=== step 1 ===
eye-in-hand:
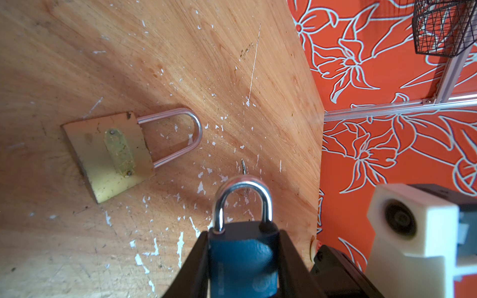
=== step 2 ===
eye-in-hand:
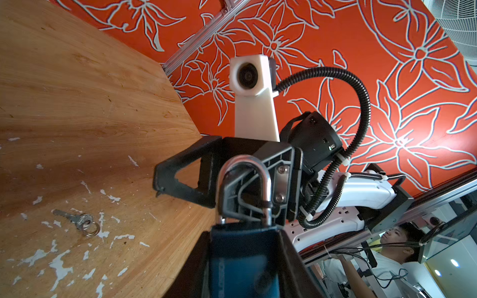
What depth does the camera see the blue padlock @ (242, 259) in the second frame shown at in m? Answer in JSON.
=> {"estimate_m": 0.087}
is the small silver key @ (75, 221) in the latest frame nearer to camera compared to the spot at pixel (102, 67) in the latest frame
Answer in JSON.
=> {"estimate": true}
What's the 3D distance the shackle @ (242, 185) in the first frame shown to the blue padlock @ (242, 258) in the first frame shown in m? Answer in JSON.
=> {"estimate_m": 0.031}
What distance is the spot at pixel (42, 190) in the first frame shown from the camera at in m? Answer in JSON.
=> {"estimate_m": 0.114}
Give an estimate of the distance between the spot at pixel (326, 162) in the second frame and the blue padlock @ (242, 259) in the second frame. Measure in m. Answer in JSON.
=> {"estimate_m": 0.173}
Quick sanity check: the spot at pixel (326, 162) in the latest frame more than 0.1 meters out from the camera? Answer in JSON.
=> {"estimate": true}
